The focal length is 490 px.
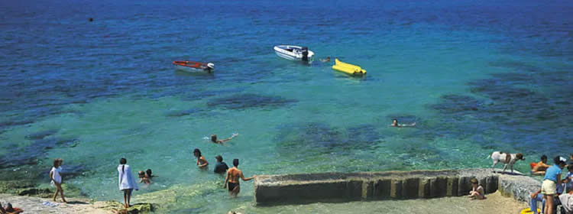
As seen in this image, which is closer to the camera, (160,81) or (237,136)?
(237,136)

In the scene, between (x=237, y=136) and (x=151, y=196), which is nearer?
(x=151, y=196)

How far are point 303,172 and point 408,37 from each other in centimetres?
5122

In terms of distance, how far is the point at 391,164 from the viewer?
19828 mm

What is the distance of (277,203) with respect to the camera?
13.9m

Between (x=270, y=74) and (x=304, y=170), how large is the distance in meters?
22.8

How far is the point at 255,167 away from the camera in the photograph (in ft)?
65.0

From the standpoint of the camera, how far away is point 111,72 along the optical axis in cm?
4166

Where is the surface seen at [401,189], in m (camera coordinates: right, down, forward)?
(3.35, 2.39, 14.16)

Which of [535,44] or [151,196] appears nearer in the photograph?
[151,196]

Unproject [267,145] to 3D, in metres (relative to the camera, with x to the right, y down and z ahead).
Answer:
(-0.87, 1.80, 22.66)

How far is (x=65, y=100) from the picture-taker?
31.5 metres

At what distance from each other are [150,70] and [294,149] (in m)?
24.5

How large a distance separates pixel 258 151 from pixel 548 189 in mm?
12788

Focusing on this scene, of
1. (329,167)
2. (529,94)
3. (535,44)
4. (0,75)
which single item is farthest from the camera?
(535,44)

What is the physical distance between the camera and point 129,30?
7531 cm

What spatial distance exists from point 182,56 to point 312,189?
38.7 metres

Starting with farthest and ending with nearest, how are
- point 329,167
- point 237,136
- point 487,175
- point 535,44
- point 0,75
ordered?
1. point 535,44
2. point 0,75
3. point 237,136
4. point 329,167
5. point 487,175

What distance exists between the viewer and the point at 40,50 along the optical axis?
53.4 m

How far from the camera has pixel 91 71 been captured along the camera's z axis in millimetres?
41625

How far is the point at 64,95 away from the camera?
32.9m

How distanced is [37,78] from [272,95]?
1982cm

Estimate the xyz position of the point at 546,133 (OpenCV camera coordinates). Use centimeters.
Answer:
(1284, 130, 2397)
